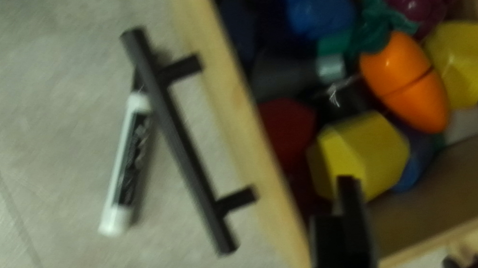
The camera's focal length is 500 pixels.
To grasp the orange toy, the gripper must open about 1.3 inches.
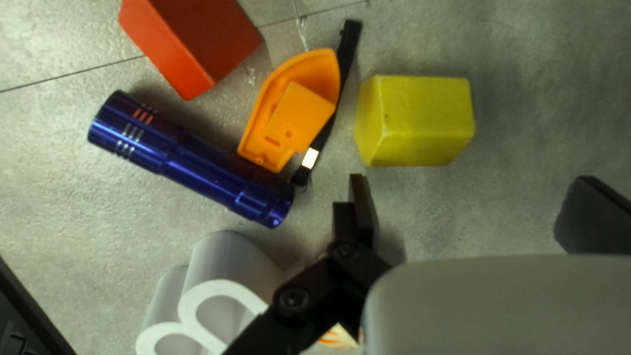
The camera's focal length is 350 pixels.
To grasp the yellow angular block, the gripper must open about 2.0 inches.
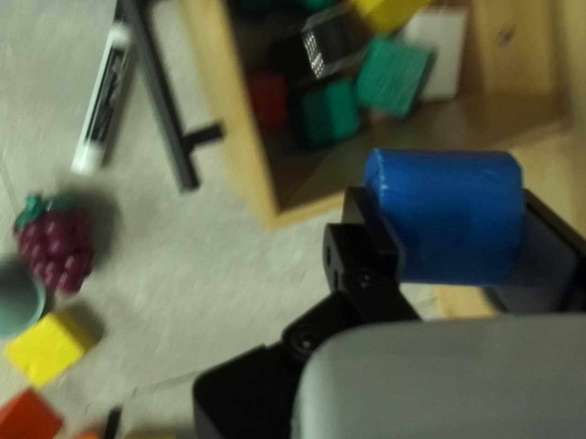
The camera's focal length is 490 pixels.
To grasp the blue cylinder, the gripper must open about 1.5 inches.
